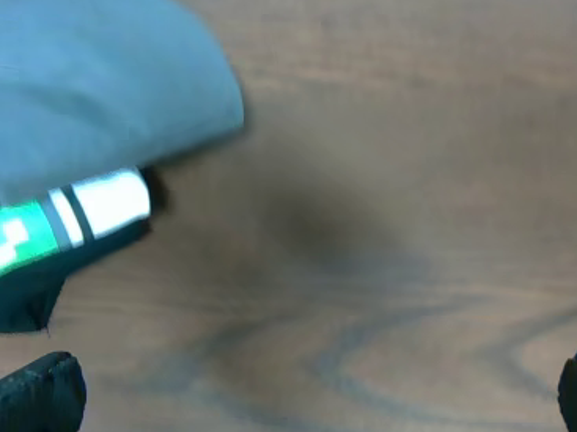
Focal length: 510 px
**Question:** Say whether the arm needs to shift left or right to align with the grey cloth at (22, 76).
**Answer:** left

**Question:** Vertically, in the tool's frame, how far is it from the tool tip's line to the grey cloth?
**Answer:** up by 1.4 cm

